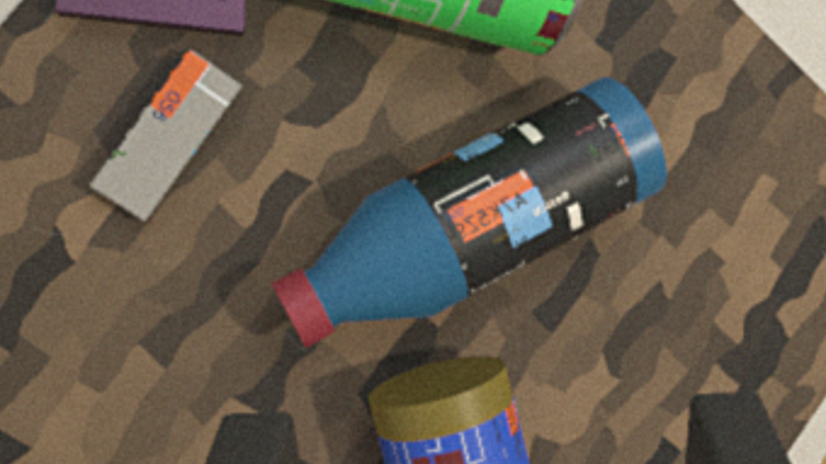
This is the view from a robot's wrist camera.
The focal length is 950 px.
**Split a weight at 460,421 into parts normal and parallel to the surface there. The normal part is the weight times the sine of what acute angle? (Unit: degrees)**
90

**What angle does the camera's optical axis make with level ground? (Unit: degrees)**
77

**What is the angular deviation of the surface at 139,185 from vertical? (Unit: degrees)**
90

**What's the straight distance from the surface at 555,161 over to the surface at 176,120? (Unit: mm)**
154

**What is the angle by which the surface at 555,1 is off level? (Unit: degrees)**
31

